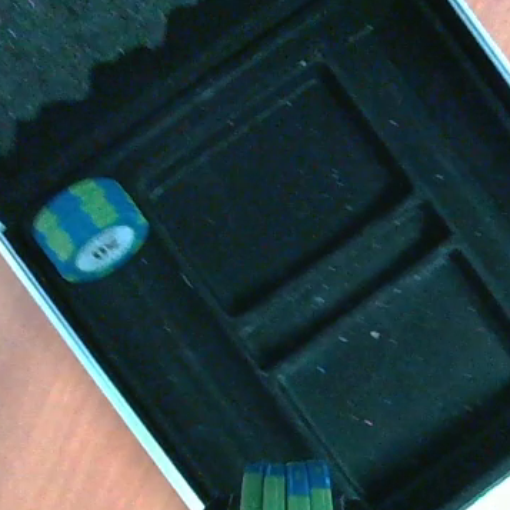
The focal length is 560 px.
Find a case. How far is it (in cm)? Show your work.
Pixel: (386, 282)
Endpoints: (130, 428), (483, 30)
Span in the image = √((483 - 130)² + (428 - 30)²) = 532 px
Physical span ≈ 21.0 cm
Depth = focal length · physical span / span in the image = 560 · 21.0 / 532 = 22.1 cm
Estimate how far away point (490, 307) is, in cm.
24.0
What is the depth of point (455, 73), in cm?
23.3
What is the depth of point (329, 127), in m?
0.239
